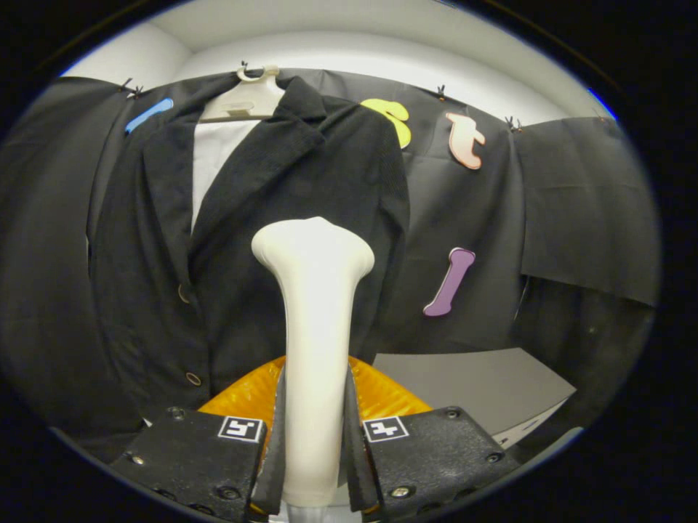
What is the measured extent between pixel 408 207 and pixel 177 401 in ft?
1.305

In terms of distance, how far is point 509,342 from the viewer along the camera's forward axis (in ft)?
2.606

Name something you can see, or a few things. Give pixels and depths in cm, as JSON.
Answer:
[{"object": "steamer", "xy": [313, 327], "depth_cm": 12.0}, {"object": "black jacket", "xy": [230, 257], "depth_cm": 19.9}]

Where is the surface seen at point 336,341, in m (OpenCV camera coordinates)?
(-0.006, 0.049, 0.120)

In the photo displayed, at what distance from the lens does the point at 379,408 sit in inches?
3.14

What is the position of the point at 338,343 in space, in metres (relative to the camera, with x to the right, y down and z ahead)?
(-0.005, 0.051, 0.120)

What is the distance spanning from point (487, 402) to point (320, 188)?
477 mm

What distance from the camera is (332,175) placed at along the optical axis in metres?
0.220

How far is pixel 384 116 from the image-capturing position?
10.07 inches

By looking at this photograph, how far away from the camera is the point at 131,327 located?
175mm

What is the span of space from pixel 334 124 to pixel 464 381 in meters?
0.539

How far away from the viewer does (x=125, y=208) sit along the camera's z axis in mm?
171

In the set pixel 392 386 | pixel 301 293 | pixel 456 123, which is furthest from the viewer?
pixel 456 123

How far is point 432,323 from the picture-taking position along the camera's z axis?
0.828 metres

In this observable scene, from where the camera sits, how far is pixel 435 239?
2.459 feet

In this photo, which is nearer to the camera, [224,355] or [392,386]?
[392,386]

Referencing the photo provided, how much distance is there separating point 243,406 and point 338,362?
0.184 feet

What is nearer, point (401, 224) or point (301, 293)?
point (301, 293)
